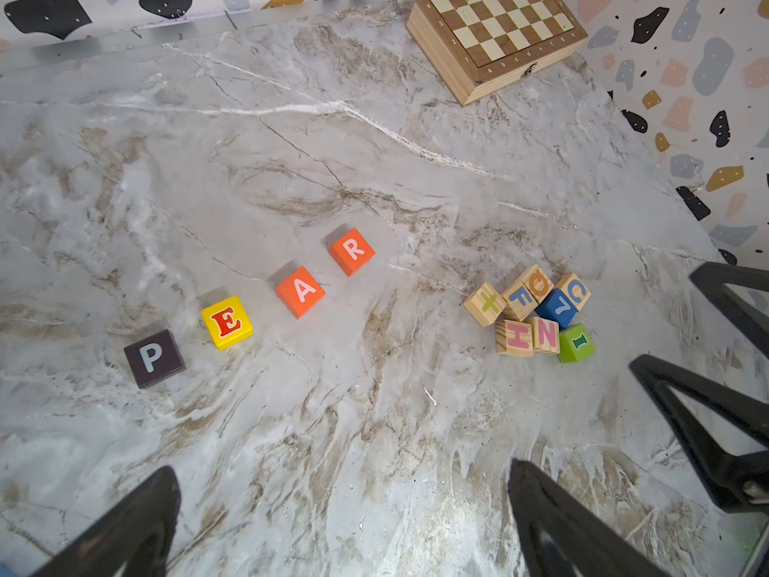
Input: What lateral correction lines the TCP up with the cube seen at (485, 304)?
Output: Should be 5.2 inches to the right.
Input: What distance along the pointing axis separates the jaws from the block seen at (229, 325)?
Output: It's 5.8 inches.
Input: How far forward is the cube seen at (485, 304), measured from the fingertips along where the gripper points?
Output: Around 8.5 inches forward.
Input: What's the horizontal offset of the block seen at (229, 325) from the tool tip in this view?
Output: Should be 3.4 inches to the left.
